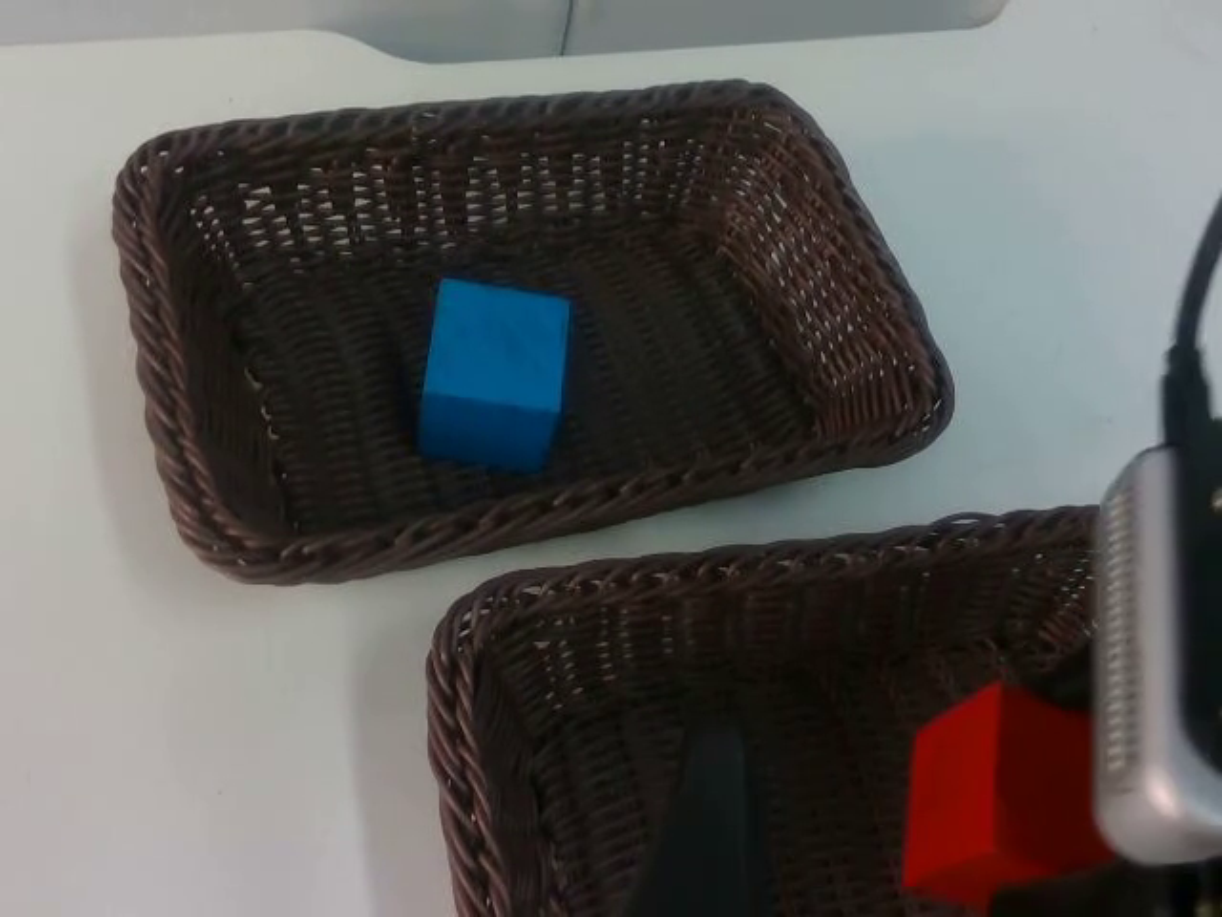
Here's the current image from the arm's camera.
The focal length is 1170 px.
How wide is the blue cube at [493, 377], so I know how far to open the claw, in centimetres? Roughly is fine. ~5 cm
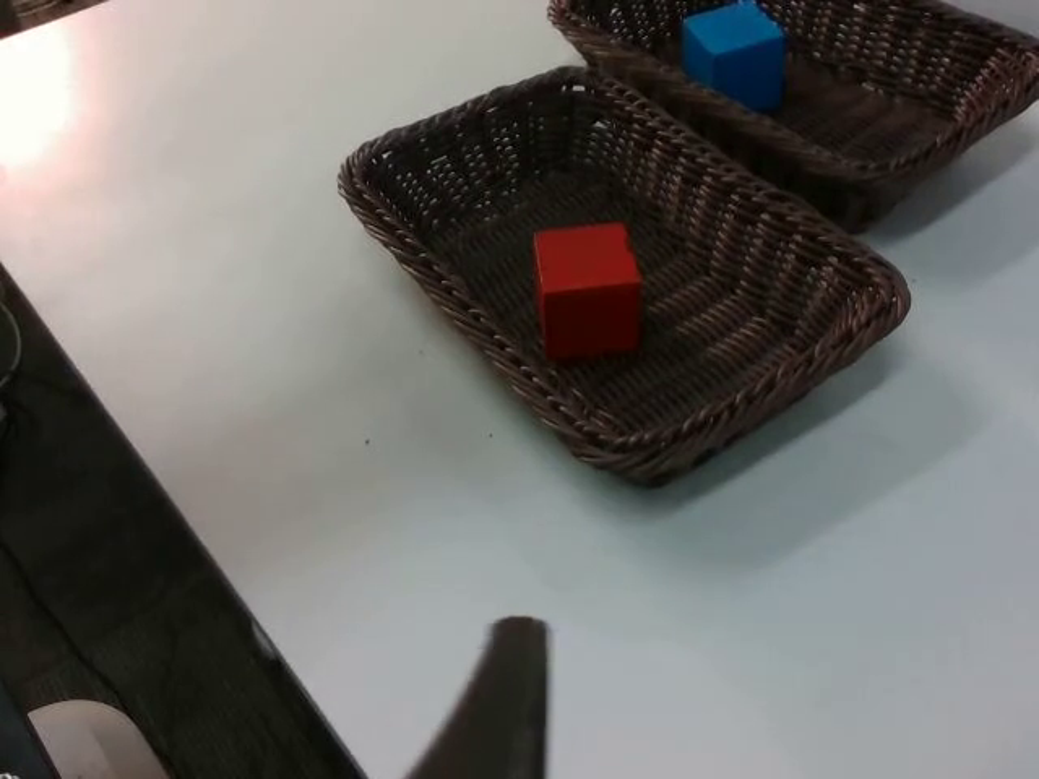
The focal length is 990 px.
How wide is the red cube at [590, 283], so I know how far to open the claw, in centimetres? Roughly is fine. ~5 cm
